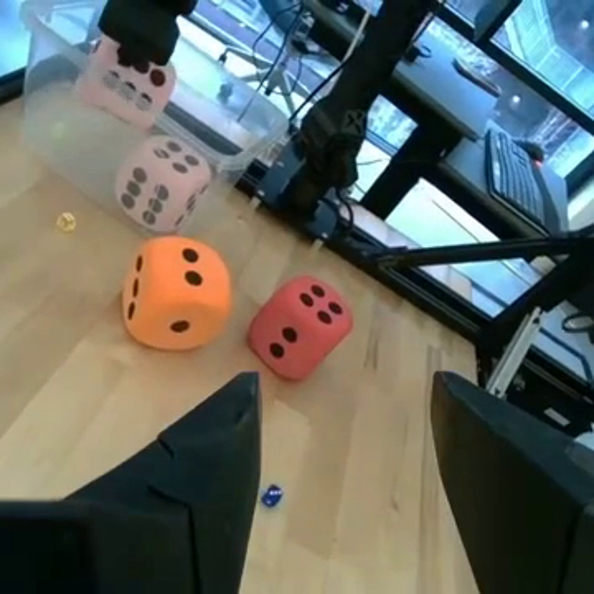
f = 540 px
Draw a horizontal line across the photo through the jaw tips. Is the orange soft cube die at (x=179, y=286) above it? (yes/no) Yes.
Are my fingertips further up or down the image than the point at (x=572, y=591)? Up.
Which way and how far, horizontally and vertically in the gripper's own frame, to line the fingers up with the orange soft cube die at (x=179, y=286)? 10.9 centimetres left and 8.8 centimetres down.
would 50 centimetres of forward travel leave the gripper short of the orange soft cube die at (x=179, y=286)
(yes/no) No.
